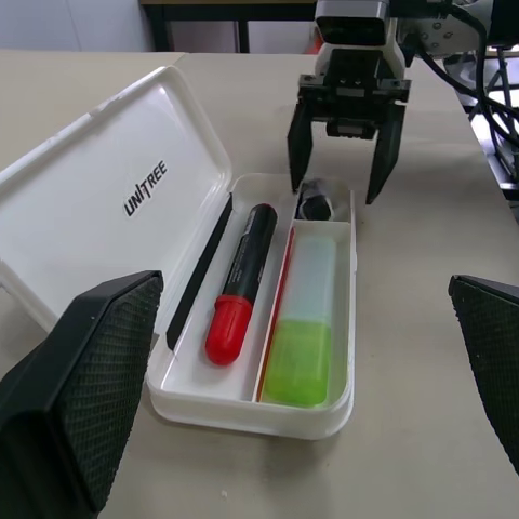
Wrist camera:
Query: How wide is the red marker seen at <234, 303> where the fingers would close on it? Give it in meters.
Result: 0.016 meters
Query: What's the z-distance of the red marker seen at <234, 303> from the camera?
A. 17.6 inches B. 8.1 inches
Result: B
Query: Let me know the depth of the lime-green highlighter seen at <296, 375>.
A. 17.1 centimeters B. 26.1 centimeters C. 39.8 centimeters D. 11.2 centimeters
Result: A
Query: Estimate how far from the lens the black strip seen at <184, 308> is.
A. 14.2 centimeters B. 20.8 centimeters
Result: B
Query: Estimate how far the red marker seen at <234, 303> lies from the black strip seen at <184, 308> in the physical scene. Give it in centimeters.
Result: 2.5 centimeters
